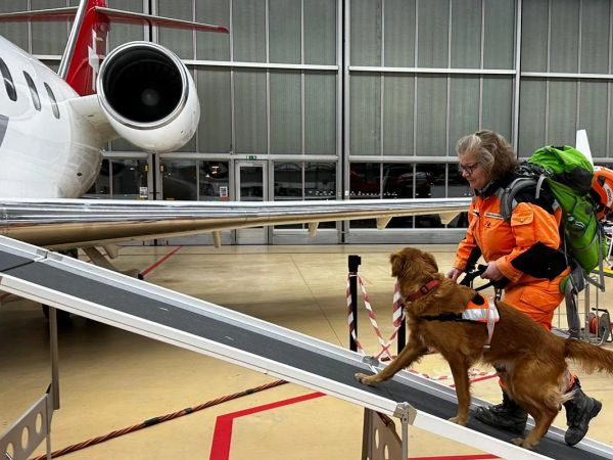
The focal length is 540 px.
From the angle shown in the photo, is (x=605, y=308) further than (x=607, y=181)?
Yes

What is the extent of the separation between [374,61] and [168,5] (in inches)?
274

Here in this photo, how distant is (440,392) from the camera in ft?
9.49

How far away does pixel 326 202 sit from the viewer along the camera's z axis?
7.55 m

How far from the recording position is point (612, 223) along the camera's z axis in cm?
1414

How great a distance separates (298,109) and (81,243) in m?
13.4

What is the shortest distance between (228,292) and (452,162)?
11395 millimetres

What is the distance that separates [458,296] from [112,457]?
2600mm

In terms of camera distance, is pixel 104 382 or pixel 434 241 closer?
pixel 104 382

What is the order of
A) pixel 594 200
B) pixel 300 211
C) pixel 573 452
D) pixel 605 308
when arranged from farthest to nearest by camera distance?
pixel 605 308
pixel 300 211
pixel 594 200
pixel 573 452

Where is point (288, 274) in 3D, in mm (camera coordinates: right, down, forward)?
(-381, 974, 11952)

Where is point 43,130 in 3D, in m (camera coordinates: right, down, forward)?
(-3.23, -1.23, 6.94)

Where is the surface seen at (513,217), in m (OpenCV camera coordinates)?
(1.08, -0.07, 2.75)

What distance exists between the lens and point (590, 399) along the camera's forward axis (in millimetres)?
2719

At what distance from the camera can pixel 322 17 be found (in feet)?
59.4

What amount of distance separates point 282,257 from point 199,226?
29.1ft

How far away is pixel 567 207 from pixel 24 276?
2972 millimetres

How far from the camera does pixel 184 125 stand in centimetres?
852

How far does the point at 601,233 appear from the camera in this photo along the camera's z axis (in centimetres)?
422

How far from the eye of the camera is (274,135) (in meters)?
18.3

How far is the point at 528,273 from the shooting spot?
8.95ft

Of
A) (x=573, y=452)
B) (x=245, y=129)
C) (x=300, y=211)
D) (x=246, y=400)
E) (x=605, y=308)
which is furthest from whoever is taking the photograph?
(x=245, y=129)

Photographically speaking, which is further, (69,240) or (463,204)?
(463,204)
